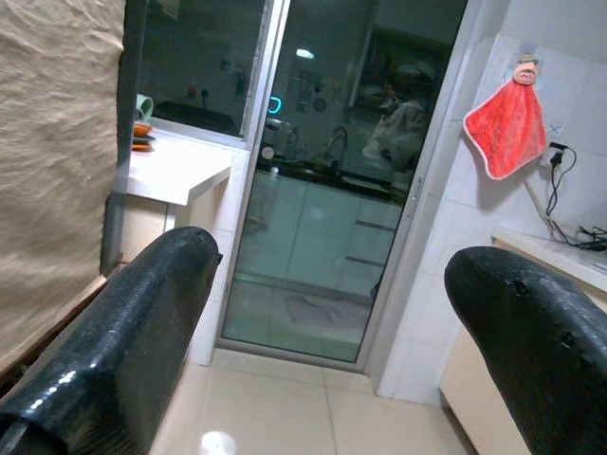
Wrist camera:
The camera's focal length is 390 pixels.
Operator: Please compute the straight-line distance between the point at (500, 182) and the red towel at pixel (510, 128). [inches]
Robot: 7.0 inches.
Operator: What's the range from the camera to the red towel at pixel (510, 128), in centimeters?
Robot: 109.9 centimeters.
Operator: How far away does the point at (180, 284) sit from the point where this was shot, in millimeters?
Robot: 79 millimeters.
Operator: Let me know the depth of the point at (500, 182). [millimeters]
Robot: 1200 millimeters.
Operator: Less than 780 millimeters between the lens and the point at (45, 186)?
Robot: Yes.
